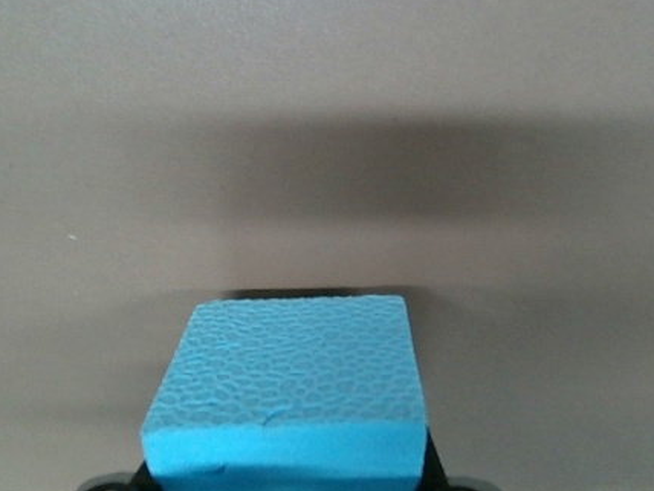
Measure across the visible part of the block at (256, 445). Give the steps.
True size ≈ 5.8 cm
Edge pixels: (144, 445), (424, 445)
Size in the image = 424 - 144 = 280 px
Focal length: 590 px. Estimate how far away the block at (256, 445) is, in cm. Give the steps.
Depth = focal length × true size / size in the image = 590 × 5.8 / 280 = 12.2 cm
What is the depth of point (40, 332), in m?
0.198
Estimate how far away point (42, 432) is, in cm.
21.1
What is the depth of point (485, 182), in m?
0.180
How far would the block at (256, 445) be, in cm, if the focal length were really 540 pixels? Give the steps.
Depth = focal length × true size / size in the image = 540 × 5.8 / 280 = 11.2 cm
